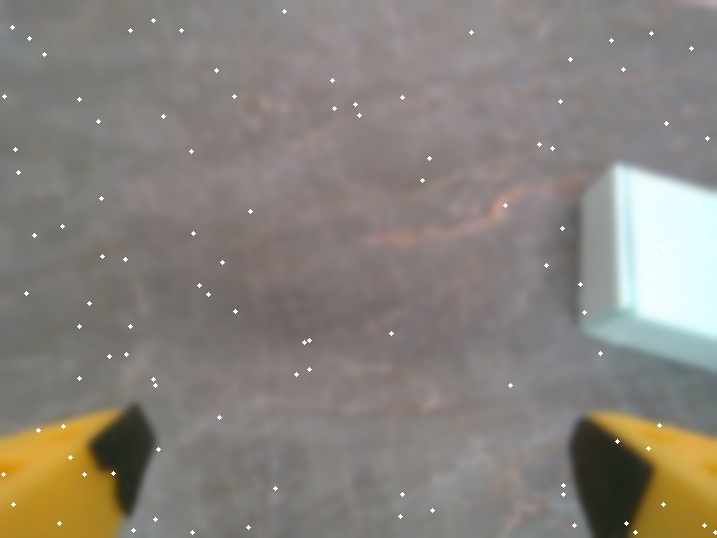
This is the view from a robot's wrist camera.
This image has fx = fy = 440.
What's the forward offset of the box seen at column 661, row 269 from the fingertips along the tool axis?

Estimated 0.156 meters.

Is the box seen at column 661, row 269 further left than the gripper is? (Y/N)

N

